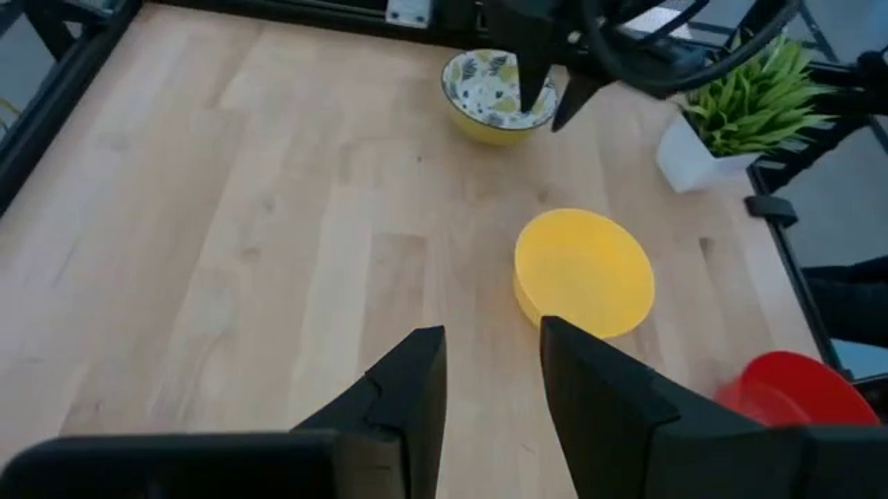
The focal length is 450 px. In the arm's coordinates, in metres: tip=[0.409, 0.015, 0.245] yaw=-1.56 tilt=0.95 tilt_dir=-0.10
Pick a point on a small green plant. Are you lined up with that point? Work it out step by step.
Small green plant: pixel (751, 96)
Spot straight below the gripper: (407, 474)
Offset right in the image ≈ 0.277 m
Offset up in the image ≈ 0.289 m
Image right, in the arm's axes = (cos(yaw), sin(yaw)) = (cos(-1.56), sin(-1.56)) = (0.011, -1.000)
Image up, in the arm's axes = (-sin(yaw), cos(yaw)) = (1.000, 0.011)
Move = offset right · image right + offset up · image up = 0.277 · (0.011, -1.000) + 0.289 · (1.000, 0.011) = (0.292, -0.274) m
Goal = tip + move = (0.409, 0.015) + (0.292, -0.274) = (0.701, -0.259) m
Distance to move = √(0.292² + (-0.274)²) = 0.400 m
Lined up (within 0.02 m)? 0.400 ≥ 0.02, so no
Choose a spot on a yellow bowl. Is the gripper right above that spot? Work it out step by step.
Yellow bowl: pixel (583, 270)
Spot straight below the gripper: (407, 474)
Offset right in the image ≈ 0.153 m
Offset up in the image ≈ 0.172 m
Image right, in the arm's axes = (cos(yaw), sin(yaw)) = (cos(-1.56), sin(-1.56)) = (0.011, -1.000)
Image up, in the arm's axes = (-sin(yaw), cos(yaw)) = (1.000, 0.011)
Move = offset right · image right + offset up · image up = 0.153 · (0.011, -1.000) + 0.172 · (1.000, 0.011) = (0.174, -0.151) m
Goal = tip + move = (0.409, 0.015) + (0.174, -0.151) = (0.583, -0.136) m
Distance to move = √(0.174² + (-0.151)²) = 0.230 m
Lined up (within 0.02 m)? 0.230 ≥ 0.02, so no
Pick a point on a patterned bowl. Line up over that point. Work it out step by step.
Patterned bowl: pixel (501, 94)
Spot straight below the gripper: (407, 474)
Offset right in the image ≈ 0.083 m
Offset up in the image ≈ 0.382 m
Image right, in the arm's axes = (cos(yaw), sin(yaw)) = (cos(-1.56), sin(-1.56)) = (0.011, -1.000)
Image up, in the arm's axes = (-sin(yaw), cos(yaw)) = (1.000, 0.011)
Move = offset right · image right + offset up · image up = 0.083 · (0.011, -1.000) + 0.382 · (1.000, 0.011) = (0.383, -0.079) m
Goal = tip + move = (0.409, 0.015) + (0.383, -0.079) = (0.792, -0.064) m
Distance to move = √(0.383² + (-0.079)²) = 0.391 m
Lined up before the move (within 0.02 m)? 0.391 ≥ 0.02, so no
